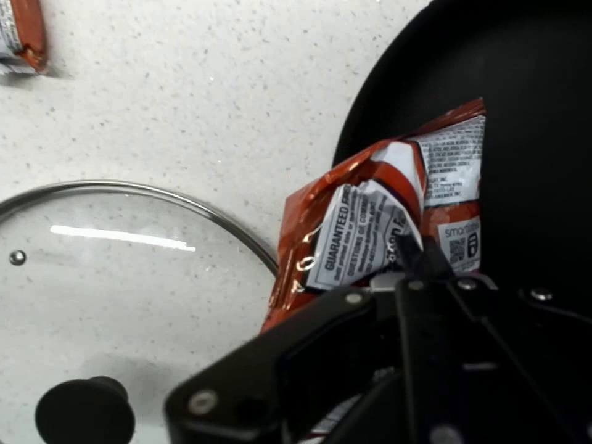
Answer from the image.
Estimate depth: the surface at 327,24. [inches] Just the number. 10.7
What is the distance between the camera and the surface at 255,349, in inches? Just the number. 4.0
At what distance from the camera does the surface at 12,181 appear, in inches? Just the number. 12.3
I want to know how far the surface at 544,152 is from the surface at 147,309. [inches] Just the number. 11.6
